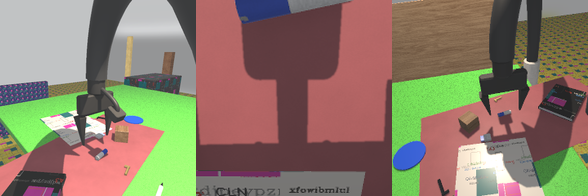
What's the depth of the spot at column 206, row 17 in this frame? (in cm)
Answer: 14.5cm
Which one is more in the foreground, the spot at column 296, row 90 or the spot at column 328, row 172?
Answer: the spot at column 296, row 90
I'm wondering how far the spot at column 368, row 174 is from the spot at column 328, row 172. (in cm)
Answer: 2.5cm
